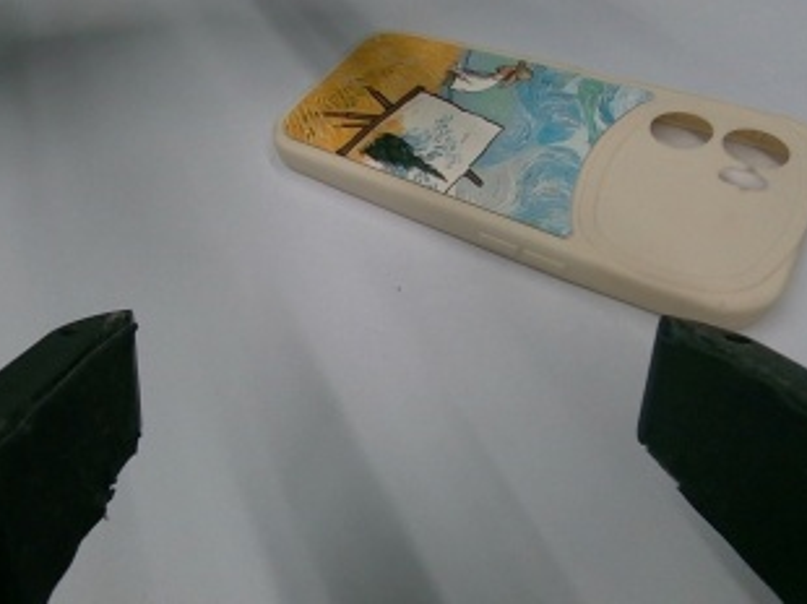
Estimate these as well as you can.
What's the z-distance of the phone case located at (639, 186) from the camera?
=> 16.8 cm
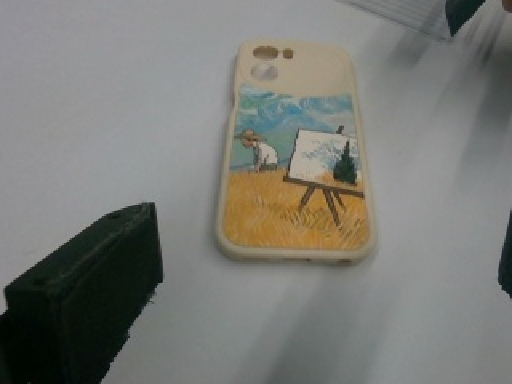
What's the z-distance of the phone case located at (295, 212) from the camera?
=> 17.5 cm
